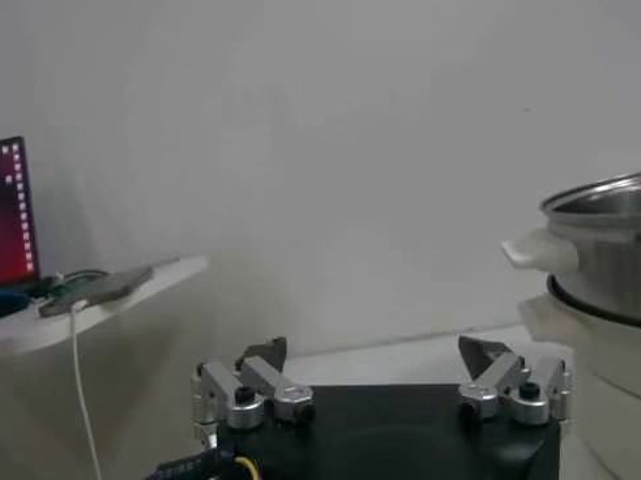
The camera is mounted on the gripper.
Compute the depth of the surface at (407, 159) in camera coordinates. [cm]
65.8 cm

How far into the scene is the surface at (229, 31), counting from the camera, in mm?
692 mm

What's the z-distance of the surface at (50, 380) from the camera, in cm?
89.8 cm

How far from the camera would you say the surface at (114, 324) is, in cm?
83.4 cm

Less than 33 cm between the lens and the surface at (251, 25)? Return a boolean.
False

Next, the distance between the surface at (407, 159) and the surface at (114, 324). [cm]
62.1 cm

